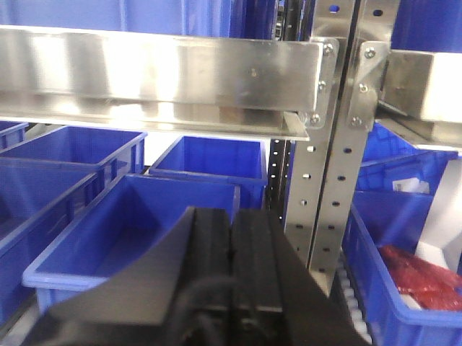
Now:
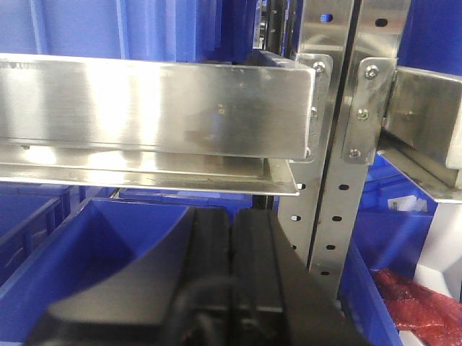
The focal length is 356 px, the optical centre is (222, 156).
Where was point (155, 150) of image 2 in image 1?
[204, 103]
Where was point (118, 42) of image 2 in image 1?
[180, 25]
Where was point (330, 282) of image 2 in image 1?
[335, 235]
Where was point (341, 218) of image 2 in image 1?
[344, 178]
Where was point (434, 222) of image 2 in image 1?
[435, 201]
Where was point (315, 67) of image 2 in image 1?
[324, 48]
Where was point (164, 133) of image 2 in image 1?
[211, 91]
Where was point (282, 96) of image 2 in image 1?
[298, 64]
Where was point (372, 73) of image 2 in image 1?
[370, 54]
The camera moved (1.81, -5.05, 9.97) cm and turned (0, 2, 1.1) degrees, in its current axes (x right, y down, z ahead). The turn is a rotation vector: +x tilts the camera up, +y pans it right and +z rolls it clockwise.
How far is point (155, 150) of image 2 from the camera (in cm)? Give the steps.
Match in image 1: (204, 103)
Lens distortion: small
Corrected for the turn = (204, 103) rotated by (0, -2, -1.1) degrees = (190, 103)
Disparity in y = 103 - 150 = -47 px
Pixels from centre = 103 - 156 = -53 px
Depth = (focal length * move down - pixels from centre * move ahead) / disparity = (356 * (-5.05) - (-53) * 9.97) / (-47) = (-1797.8 - (-528.41)) / (-47) = -1269.39 / (-47) = 27.0 cm
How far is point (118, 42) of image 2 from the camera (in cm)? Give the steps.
Match in image 1: (180, 25)
Lens distortion: small
Corrected for the turn = (180, 25) rotated by (0, -2, -1.1) degrees = (165, 25)
Disparity in x = 165 - 118 = 47 px
Pixels from centre = 165 - 222 = -57 px
Depth = (focal length * move right - pixels from centre * move ahead) / disparity = (356 * 1.81 - (-57) * 9.97) / 47 = (644.36 - (-568.29)) / 47 = 1212.65 / 47 = 25.8 cm
